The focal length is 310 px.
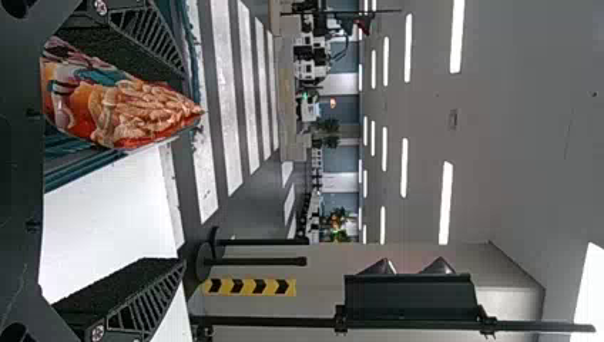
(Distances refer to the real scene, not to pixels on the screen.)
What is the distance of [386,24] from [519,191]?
6.811m

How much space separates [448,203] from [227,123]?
3079 millimetres

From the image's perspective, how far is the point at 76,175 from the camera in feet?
0.746

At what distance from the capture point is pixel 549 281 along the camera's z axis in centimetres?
227.3

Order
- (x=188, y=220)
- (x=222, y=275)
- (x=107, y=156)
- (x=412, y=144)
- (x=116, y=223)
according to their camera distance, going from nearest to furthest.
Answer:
(x=107, y=156) → (x=116, y=223) → (x=188, y=220) → (x=222, y=275) → (x=412, y=144)

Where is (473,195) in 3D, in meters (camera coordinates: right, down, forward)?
(1.926, 0.297, 3.453)

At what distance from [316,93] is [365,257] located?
24.547ft

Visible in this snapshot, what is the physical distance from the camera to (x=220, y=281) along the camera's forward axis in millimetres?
2587

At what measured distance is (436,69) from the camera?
4555mm

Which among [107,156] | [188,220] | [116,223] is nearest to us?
[107,156]

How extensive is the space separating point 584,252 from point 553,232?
0.281 metres

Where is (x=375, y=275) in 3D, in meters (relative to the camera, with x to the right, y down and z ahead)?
(0.421, 0.612, 1.774)

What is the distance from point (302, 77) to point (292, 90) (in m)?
1.562

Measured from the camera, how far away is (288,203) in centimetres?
790.6

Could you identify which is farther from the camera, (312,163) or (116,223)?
(312,163)

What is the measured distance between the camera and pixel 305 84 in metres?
10.072

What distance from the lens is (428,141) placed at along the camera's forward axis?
498.8cm

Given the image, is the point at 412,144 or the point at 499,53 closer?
the point at 499,53

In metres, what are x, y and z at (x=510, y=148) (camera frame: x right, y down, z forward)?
(1.856, -0.184, 2.729)

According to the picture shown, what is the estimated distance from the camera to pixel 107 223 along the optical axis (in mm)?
486

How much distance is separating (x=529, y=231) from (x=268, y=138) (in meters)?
4.052

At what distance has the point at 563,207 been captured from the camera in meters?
2.115

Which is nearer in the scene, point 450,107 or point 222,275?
point 222,275
